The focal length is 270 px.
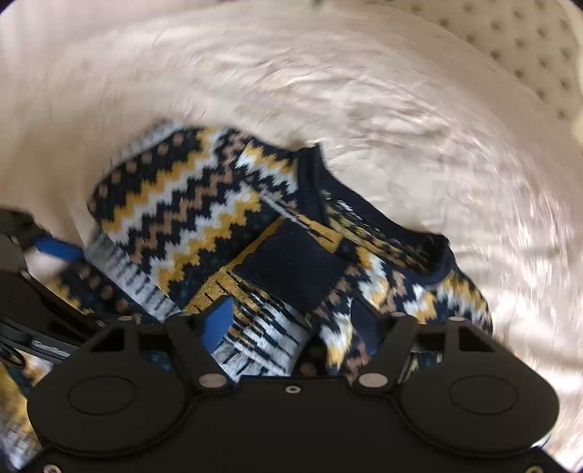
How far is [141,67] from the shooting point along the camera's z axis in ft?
1.11

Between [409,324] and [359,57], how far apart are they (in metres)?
0.63

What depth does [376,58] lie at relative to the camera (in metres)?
0.54

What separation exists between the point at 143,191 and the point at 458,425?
247 mm

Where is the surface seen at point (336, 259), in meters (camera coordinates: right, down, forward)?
(0.032, 0.015, 0.213)

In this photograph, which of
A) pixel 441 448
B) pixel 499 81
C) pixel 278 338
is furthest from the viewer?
pixel 499 81

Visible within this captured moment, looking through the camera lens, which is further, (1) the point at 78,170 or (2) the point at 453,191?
(2) the point at 453,191

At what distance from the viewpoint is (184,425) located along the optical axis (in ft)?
0.14

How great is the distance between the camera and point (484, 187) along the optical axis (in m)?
0.34

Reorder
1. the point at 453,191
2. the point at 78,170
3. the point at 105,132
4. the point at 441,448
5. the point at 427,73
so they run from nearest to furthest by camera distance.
1. the point at 441,448
2. the point at 78,170
3. the point at 105,132
4. the point at 453,191
5. the point at 427,73

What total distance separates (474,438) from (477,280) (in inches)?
10.70

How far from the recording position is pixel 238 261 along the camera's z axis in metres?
0.20

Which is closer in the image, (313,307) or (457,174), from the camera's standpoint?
(313,307)

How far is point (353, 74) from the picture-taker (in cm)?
44.5

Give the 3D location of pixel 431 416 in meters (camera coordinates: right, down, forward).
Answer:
(0.028, 0.036, 0.041)

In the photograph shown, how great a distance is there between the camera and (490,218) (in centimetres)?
30.6

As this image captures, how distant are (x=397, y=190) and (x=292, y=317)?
7.71 inches

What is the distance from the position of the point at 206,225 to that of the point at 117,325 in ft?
0.46

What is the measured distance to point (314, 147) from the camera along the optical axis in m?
0.27

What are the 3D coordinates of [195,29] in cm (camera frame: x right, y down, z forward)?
(-23.3, -48.8, 44.9)

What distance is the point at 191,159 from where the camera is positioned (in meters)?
0.23

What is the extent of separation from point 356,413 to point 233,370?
0.14 meters
